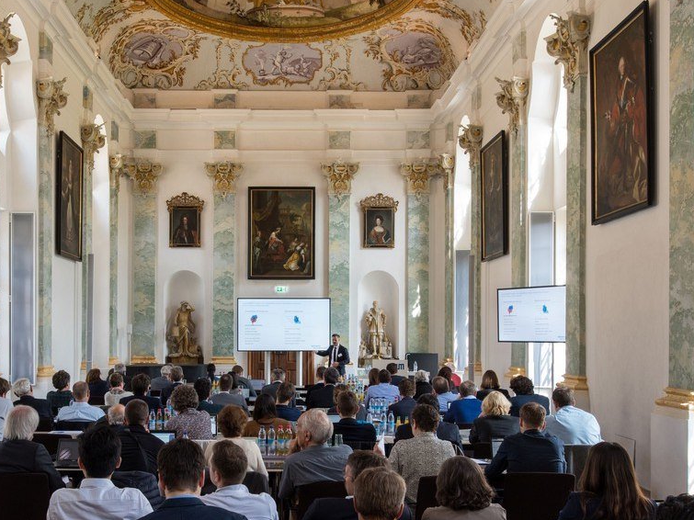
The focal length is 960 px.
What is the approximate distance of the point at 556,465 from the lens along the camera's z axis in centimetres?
777

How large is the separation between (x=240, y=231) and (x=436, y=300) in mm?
5639

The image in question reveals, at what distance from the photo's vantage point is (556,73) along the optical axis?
16802 mm

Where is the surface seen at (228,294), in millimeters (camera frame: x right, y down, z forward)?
(-3203, 932, 25754)

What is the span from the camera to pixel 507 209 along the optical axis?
740 inches

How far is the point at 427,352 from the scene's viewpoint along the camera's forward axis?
26.3 meters

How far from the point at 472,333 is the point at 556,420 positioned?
12676mm

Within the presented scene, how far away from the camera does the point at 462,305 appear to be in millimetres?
24440

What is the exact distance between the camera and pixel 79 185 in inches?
762

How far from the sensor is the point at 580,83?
14.2 metres

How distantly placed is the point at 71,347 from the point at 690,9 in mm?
13430

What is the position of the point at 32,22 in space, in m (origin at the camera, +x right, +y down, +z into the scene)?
(-5.36, -4.06, 15.95)

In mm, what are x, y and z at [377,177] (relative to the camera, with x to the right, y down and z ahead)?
(822, -2263, 26519)

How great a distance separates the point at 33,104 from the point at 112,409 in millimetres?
8784

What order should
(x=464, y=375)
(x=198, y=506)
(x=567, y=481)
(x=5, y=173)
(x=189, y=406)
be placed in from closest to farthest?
(x=198, y=506)
(x=567, y=481)
(x=189, y=406)
(x=5, y=173)
(x=464, y=375)

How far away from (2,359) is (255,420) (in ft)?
27.5

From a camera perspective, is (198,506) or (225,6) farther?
(225,6)

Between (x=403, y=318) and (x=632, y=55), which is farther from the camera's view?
(x=403, y=318)

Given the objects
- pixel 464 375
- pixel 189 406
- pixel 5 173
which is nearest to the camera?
pixel 189 406

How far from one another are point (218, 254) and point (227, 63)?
5.32 meters

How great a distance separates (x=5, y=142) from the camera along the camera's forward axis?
630 inches

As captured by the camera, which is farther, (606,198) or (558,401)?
(606,198)

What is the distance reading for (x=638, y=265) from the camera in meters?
12.1
